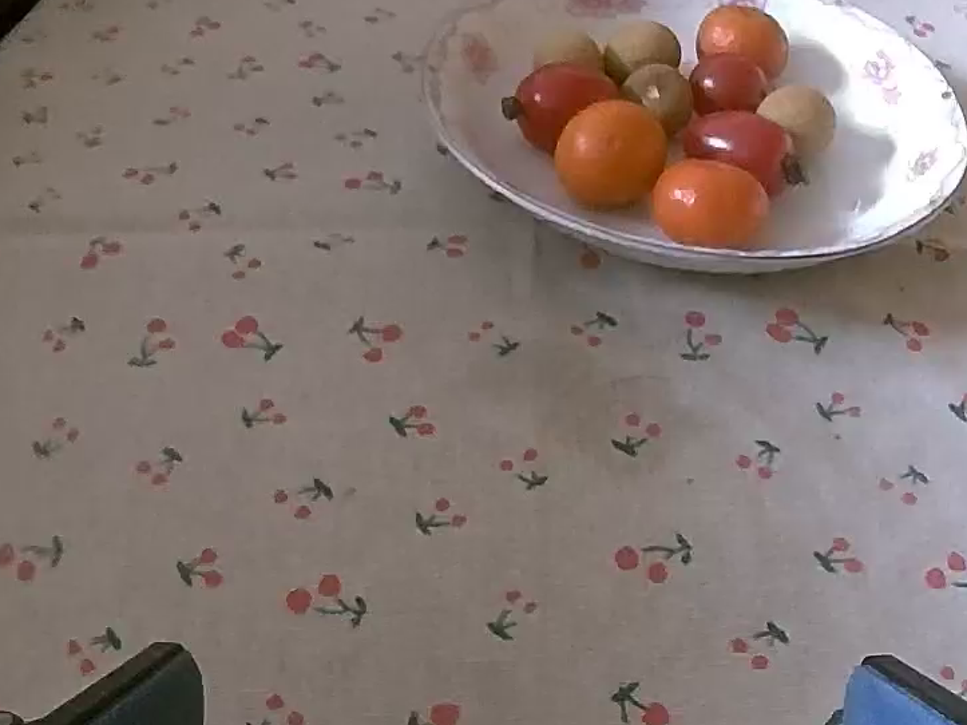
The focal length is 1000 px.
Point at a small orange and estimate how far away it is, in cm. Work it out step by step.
Position in the image: (611, 154)
Edges: (569, 123), (651, 185)
Size in pixels = sqrt((651 - 569)**2 + (185 - 123)**2) = 103 px
True size ~ 3.1 cm
Depth = focal length * true size / size in pixels = 1000 * 3.1 / 103 = 30.1 cm
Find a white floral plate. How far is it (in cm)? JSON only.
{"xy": [894, 166], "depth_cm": 32.2}
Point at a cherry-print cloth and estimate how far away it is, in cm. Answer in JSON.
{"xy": [530, 546], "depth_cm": 24.7}
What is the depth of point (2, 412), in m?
0.263
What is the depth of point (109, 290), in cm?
29.3
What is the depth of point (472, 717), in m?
0.219
